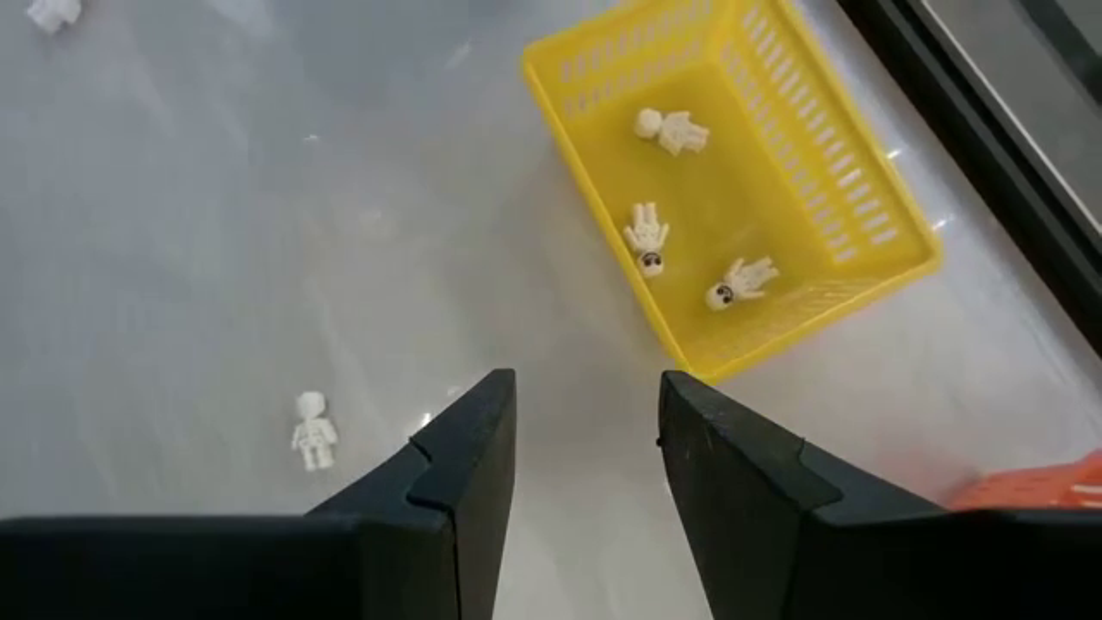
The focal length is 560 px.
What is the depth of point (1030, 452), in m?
0.256
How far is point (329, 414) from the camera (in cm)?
25.8
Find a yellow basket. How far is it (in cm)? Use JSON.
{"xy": [784, 164], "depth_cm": 26.5}
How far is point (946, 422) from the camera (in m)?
0.258
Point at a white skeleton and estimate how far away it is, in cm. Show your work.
Position in the image: (312, 427)
Edges: (315, 391), (315, 471)
Size in pixels = 471 − 391 = 80 px
Real size ≈ 3.5 cm
Depth = focal length × real size / size in pixels = 560 × 3.5 / 80 = 24.5 cm
